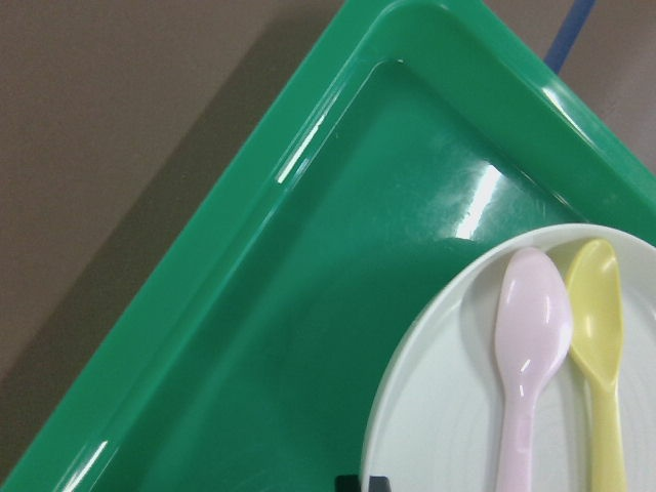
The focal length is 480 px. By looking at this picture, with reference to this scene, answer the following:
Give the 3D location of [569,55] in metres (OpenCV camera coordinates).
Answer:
(0.123, -0.098, 0.242)

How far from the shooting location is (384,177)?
0.202m

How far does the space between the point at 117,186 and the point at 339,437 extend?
0.426 feet

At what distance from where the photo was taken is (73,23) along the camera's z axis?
168 mm

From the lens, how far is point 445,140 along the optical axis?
8.37 inches

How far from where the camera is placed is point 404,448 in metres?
0.164

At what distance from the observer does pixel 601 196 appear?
22.4 centimetres

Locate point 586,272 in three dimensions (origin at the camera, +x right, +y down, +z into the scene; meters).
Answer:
(0.100, 0.009, 0.183)

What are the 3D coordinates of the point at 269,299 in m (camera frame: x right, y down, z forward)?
(-0.023, 0.020, 0.184)

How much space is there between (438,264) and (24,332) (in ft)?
0.529

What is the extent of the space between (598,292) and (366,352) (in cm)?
9.4

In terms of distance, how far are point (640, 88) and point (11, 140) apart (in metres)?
0.300

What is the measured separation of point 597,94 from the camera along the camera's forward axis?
0.248m

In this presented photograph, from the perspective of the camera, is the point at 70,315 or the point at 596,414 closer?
the point at 70,315

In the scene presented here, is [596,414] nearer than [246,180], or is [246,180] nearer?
[246,180]

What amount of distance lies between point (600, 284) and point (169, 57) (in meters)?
0.187

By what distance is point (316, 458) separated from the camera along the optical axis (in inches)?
7.44

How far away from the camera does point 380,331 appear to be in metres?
0.200

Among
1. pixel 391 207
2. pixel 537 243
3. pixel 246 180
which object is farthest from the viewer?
pixel 391 207

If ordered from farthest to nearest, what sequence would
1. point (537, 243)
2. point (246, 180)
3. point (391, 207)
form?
1. point (391, 207)
2. point (537, 243)
3. point (246, 180)

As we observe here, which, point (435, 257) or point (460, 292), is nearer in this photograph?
point (460, 292)

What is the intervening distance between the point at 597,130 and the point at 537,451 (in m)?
0.135

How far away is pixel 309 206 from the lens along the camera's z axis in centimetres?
19.1
